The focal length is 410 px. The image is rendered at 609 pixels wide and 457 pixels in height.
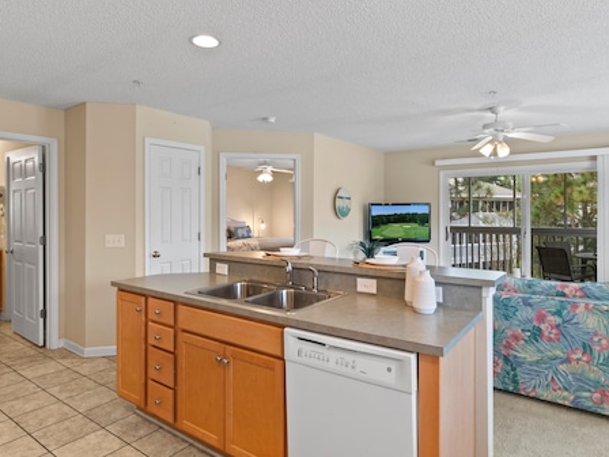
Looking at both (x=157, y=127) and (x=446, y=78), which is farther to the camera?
(x=157, y=127)

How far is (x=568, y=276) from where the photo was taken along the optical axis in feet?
17.7

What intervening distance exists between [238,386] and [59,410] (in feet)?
5.34

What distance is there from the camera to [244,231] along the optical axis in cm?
965

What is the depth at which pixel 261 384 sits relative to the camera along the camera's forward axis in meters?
2.05

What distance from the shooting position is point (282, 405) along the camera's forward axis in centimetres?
199

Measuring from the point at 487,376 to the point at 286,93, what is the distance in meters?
2.68

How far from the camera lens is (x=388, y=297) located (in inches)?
93.6

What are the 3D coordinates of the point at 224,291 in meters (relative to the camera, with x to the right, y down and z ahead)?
(-0.54, 0.43, 2.80)

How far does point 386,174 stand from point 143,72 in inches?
195

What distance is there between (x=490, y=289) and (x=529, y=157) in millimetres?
4562

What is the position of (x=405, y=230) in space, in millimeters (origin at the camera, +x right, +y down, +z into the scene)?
(1670, 26, 6665)

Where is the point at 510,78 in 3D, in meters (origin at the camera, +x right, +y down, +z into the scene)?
(1.61, -1.17, 3.08)

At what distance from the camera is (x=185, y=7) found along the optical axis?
2.03 meters

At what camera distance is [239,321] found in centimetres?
213

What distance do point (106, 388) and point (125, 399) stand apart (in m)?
0.56

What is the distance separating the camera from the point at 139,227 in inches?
159

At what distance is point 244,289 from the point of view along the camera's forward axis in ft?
9.31

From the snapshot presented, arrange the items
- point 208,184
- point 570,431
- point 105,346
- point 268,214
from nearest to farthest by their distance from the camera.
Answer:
point 570,431 → point 105,346 → point 208,184 → point 268,214

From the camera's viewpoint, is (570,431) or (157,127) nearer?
(570,431)

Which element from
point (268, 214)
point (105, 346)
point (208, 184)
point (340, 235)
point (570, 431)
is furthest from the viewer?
point (268, 214)

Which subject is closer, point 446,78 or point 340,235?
point 446,78

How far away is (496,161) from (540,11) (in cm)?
435
